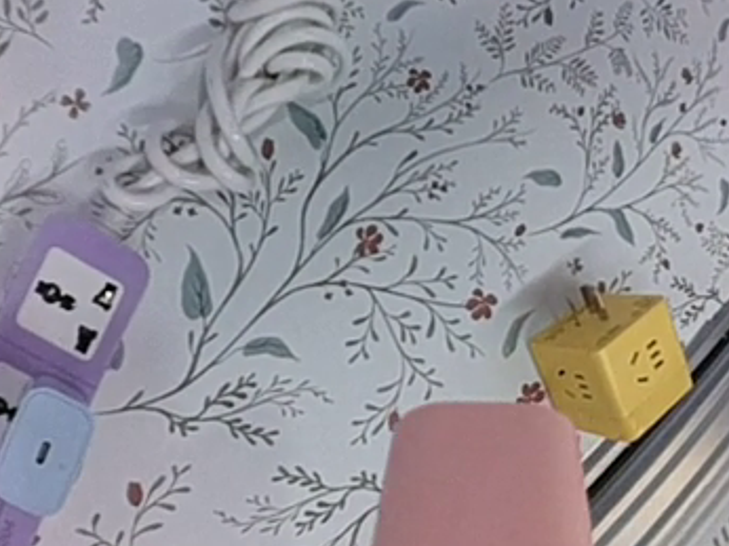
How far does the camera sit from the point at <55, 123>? 29.1 centimeters
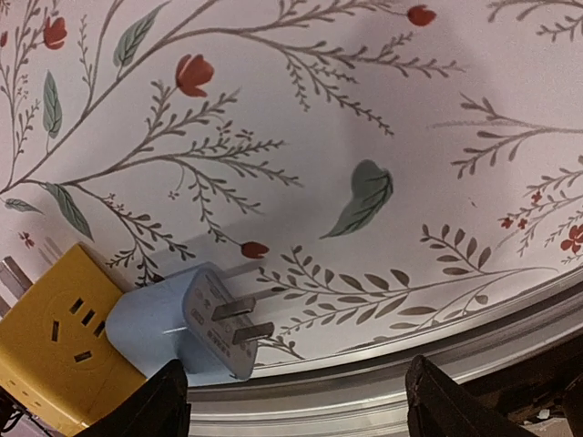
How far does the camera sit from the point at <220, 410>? 16.8 centimeters
